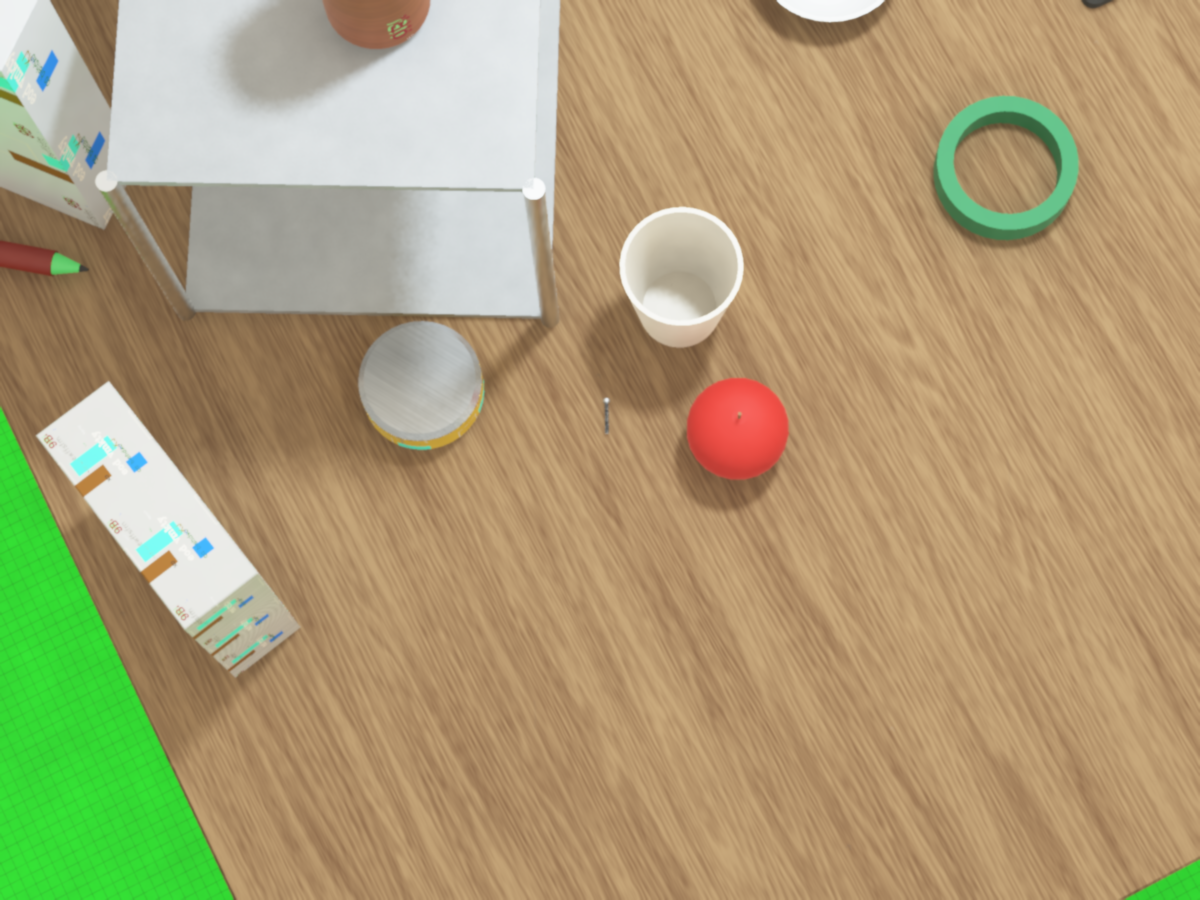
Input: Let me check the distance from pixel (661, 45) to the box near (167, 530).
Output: 0.5 metres.
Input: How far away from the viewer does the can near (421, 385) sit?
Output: 1.8 metres.
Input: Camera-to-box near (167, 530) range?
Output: 1.6 metres.
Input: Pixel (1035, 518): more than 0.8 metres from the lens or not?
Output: Yes.
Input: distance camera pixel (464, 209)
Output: 1.8 metres.
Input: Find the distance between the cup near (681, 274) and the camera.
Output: 1.8 metres.
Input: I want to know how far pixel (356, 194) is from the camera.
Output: 1.8 metres.
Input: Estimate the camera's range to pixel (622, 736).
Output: 1.8 metres.
